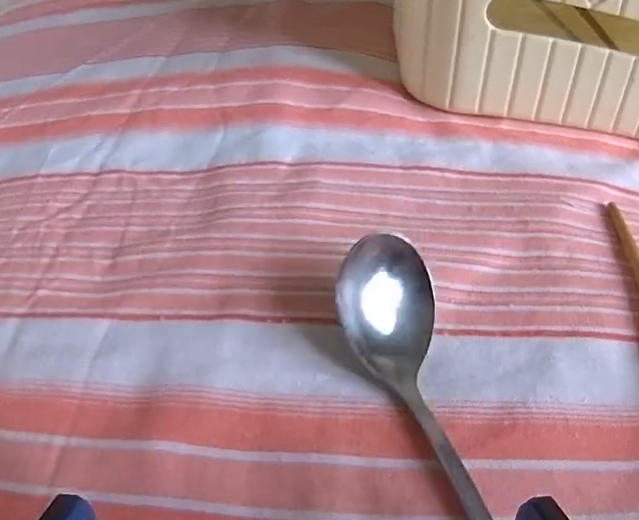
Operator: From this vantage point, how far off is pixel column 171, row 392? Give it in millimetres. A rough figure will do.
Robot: 159
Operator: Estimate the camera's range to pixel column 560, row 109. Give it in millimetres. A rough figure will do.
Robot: 254
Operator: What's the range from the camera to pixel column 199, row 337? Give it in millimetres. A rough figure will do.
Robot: 172
